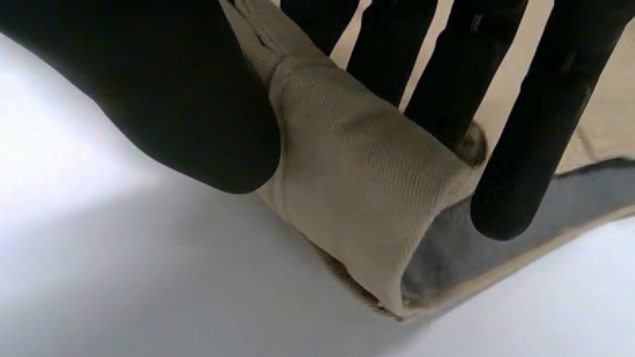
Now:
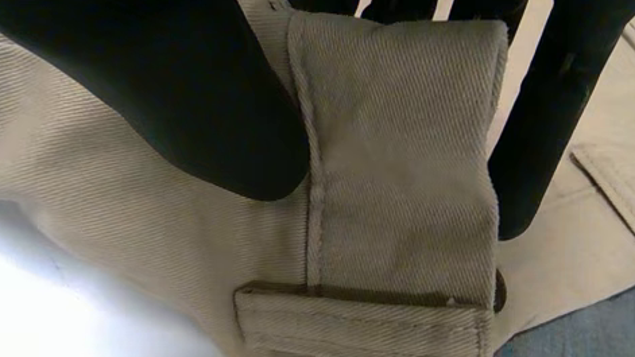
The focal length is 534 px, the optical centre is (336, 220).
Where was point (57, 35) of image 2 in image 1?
on the gripper
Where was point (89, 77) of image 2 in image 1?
on the gripper
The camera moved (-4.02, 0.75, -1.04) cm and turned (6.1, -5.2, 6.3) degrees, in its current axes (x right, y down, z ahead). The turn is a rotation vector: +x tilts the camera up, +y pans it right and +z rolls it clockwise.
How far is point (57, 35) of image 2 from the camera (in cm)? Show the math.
Match in image 1: it moves with the camera, so can't triangulate
Depth ~ 6.1 cm
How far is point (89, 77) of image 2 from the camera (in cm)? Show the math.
Match in image 1: it moves with the camera, so can't triangulate
Depth ~ 6.8 cm
